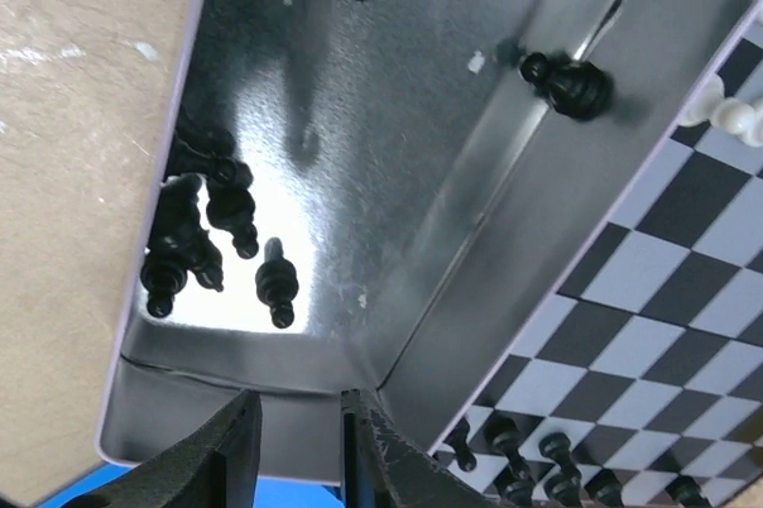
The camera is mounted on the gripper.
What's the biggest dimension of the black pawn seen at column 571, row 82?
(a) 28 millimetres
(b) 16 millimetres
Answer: (a)
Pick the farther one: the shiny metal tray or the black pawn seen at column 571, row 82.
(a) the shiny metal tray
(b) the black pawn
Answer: (a)
